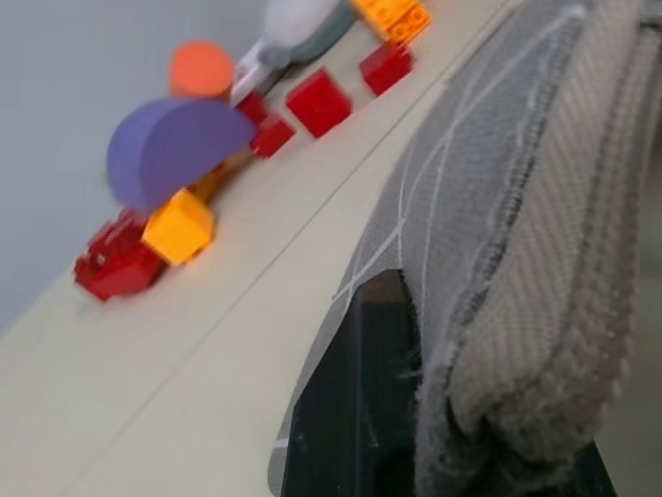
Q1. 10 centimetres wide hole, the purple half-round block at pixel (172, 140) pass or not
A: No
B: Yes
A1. B

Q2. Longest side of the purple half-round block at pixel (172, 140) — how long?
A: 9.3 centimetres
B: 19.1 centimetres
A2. A

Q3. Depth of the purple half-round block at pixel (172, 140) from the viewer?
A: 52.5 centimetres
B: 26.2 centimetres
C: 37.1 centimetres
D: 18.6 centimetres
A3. C

